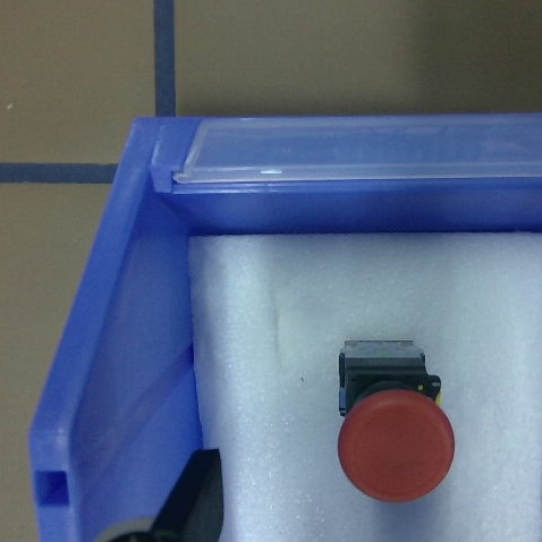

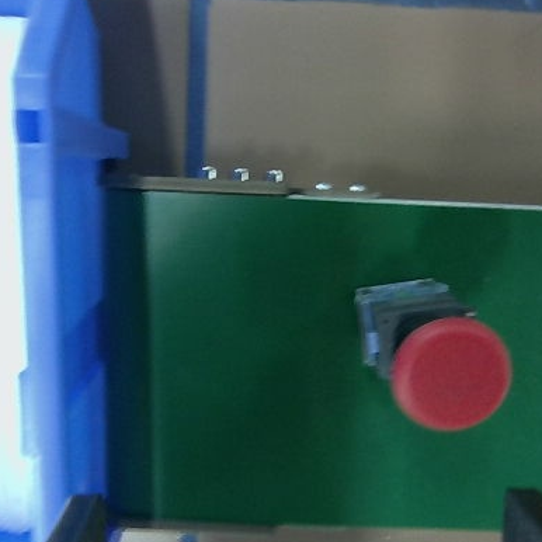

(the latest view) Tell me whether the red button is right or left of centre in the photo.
right
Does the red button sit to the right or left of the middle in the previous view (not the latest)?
right
